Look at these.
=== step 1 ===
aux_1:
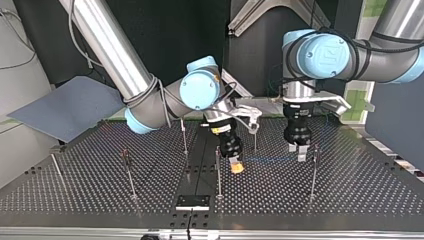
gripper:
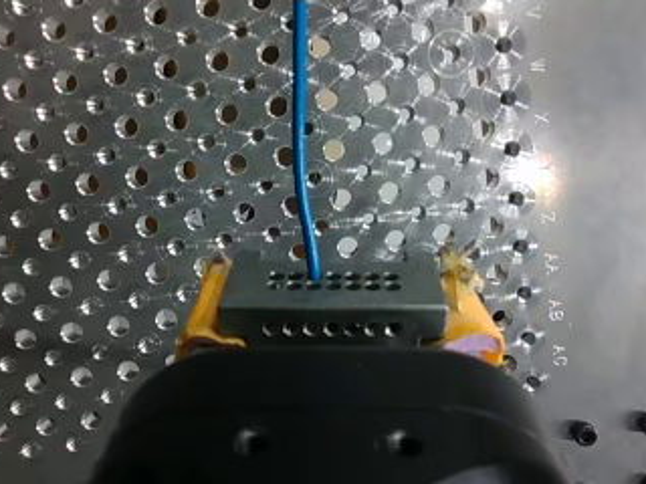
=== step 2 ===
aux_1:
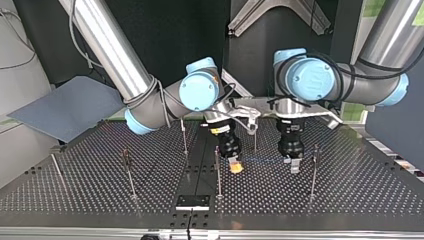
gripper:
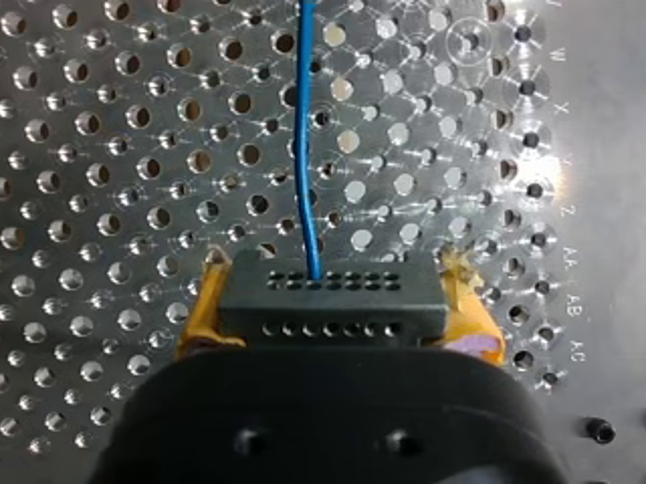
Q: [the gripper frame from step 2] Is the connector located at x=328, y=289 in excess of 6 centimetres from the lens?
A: Yes.
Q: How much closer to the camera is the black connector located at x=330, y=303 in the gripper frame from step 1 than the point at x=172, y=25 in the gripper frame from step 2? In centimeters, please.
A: 13.5 centimetres.
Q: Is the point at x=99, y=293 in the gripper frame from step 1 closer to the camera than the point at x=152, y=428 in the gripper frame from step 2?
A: No.
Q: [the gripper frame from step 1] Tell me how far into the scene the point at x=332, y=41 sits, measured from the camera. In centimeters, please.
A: ~24.9 centimetres.
